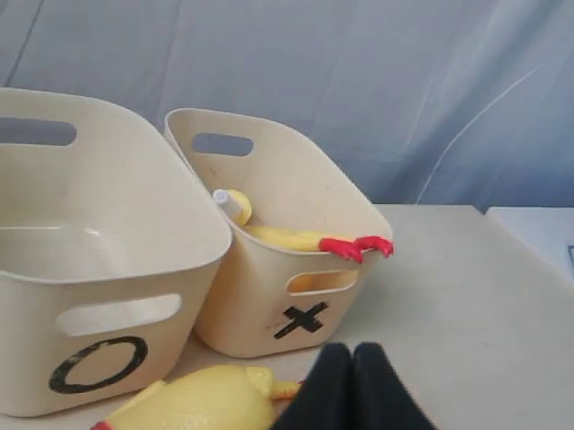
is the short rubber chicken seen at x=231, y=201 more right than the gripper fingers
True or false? false
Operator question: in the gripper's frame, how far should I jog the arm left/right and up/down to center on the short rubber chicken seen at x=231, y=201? 10.6 cm to the left; 6.7 cm down
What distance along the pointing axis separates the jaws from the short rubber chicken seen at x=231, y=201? 36.1 cm
